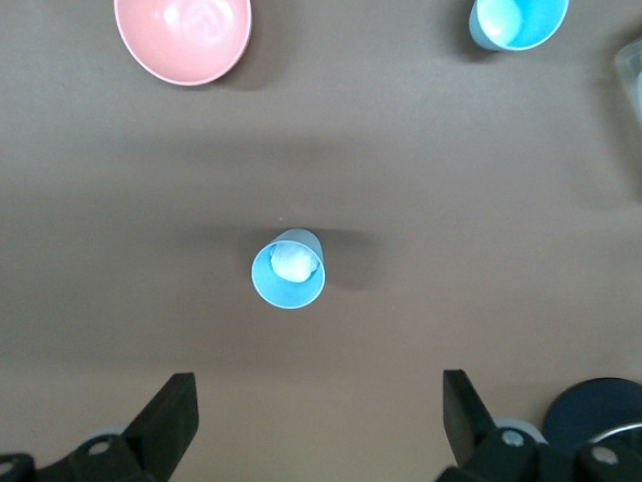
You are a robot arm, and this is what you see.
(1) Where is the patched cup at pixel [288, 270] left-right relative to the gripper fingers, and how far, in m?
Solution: I'd say 0.056 m to the left.
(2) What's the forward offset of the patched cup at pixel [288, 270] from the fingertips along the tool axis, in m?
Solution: I'd say 0.320 m.
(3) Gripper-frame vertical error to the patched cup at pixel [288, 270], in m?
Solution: It's 0.031 m down in the gripper's frame.
